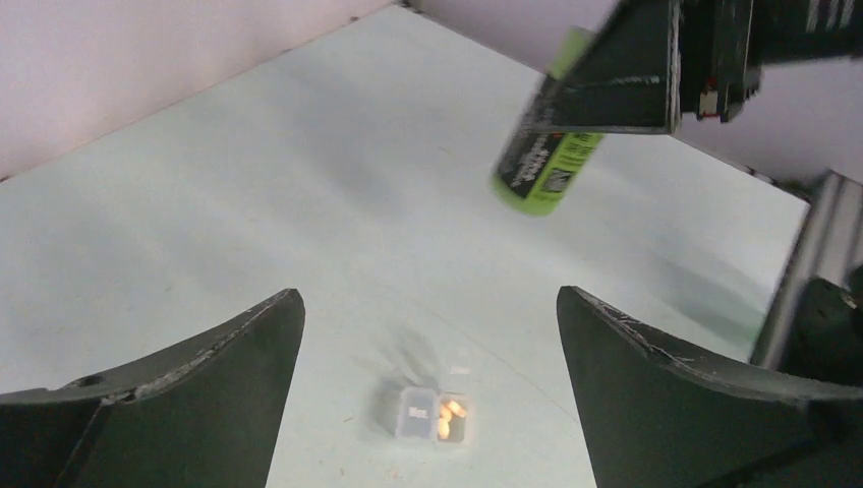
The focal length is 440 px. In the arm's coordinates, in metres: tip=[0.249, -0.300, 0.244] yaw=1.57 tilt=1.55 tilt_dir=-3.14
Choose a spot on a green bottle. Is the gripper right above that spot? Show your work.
Green bottle: pixel (543, 160)
Where the gripper would land: (411, 463)
Gap right in the image ≈ 0.071 m
Gap up in the image ≈ 0.128 m
Image right, in the arm's axes = (cos(yaw), sin(yaw)) = (cos(1.57), sin(1.57)) = (0.001, 1.000)
Image up, in the arm's axes = (-sin(yaw), cos(yaw)) = (-1.000, 0.001)
Move = gap right · image right + gap up · image up = 0.071 · (0.001, 1.000) + 0.128 · (-1.000, 0.001) = (-0.128, 0.071) m
New position = tip + move = (0.249, -0.300) + (-0.128, 0.071) = (0.121, -0.229) m
Distance to move = √((-0.128)² + 0.071²) = 0.146 m
Lined up (within 0.02 m)? 0.146 ≥ 0.02, so no
